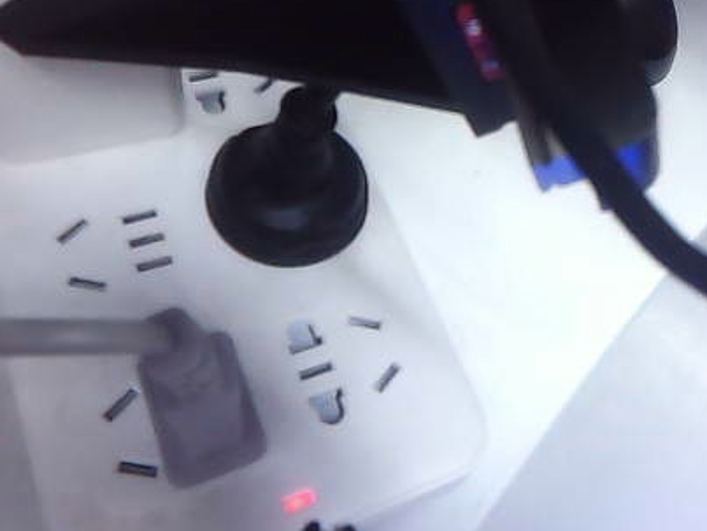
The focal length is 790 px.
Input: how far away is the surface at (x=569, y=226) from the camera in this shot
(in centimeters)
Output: Around 23.5 centimeters.
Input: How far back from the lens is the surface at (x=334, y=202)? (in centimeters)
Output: Estimated at 19.0 centimeters.
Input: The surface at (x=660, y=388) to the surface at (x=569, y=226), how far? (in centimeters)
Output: Around 7.9 centimeters, point to point.
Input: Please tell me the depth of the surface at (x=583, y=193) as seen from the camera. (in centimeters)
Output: It's 24.1 centimeters away.
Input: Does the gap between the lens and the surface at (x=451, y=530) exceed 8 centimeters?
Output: yep
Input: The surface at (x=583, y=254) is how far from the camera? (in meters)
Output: Maybe 0.232 meters.
